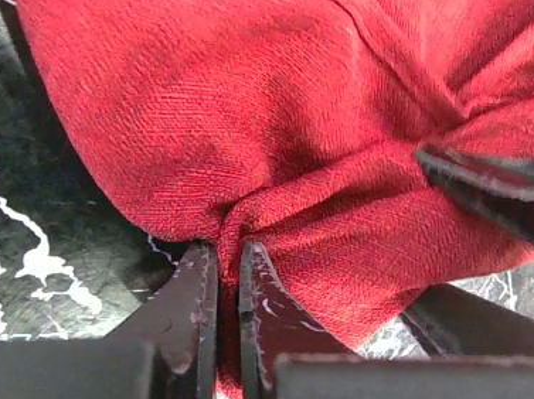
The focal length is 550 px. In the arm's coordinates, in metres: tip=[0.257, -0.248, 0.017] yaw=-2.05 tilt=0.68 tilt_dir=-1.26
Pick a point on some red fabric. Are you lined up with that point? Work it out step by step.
Red fabric: pixel (259, 13)
Spot straight below the gripper: (234, 252)
Error right in the image ≈ 0.007 m
Error up in the image ≈ 0.062 m
Image right, in the arm's axes = (cos(yaw), sin(yaw)) = (cos(-2.05), sin(-2.05)) = (-0.461, -0.887)
Image up, in the arm's axes = (-sin(yaw), cos(yaw)) = (0.887, -0.461)
Move = error right × image right + error up × image up = 0.007 × (-0.461, -0.887) + 0.062 × (0.887, -0.461) = (0.052, -0.035) m
Target = tip + move = (0.257, -0.248) + (0.052, -0.035) = (0.309, -0.283) m
Length of the move = √(0.052² + (-0.035)²) = 0.063 m
Lined up (within 0.02 m)? 0.063 ≥ 0.02, so no
